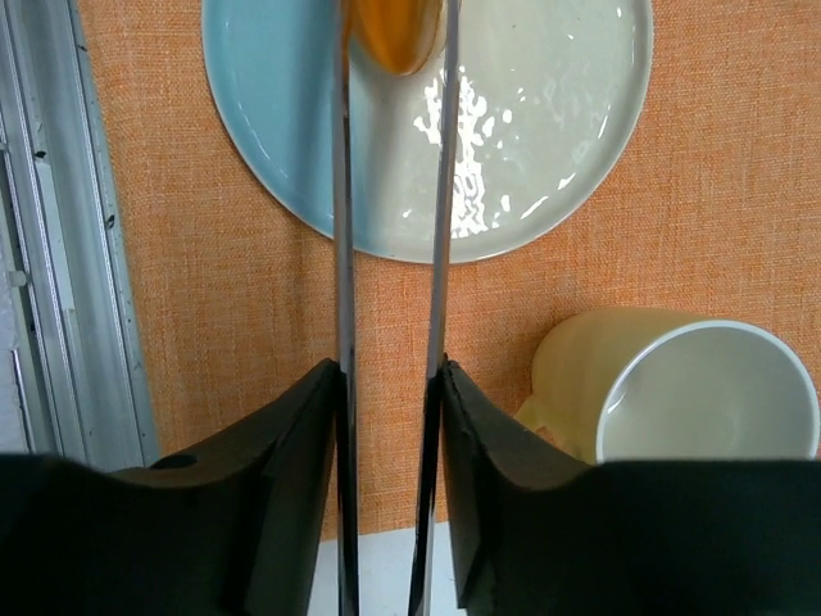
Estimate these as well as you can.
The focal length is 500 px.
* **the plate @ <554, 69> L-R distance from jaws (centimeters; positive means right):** 8
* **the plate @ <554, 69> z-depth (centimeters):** 24
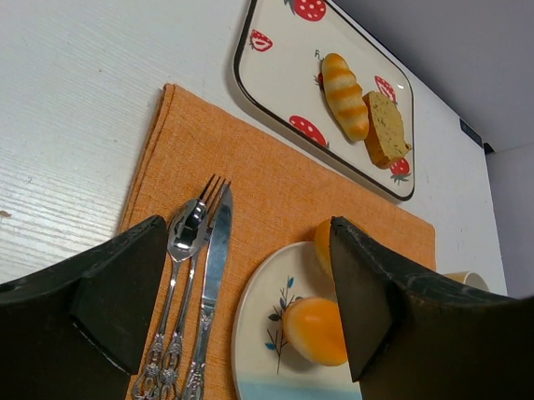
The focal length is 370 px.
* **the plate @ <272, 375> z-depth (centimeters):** 33
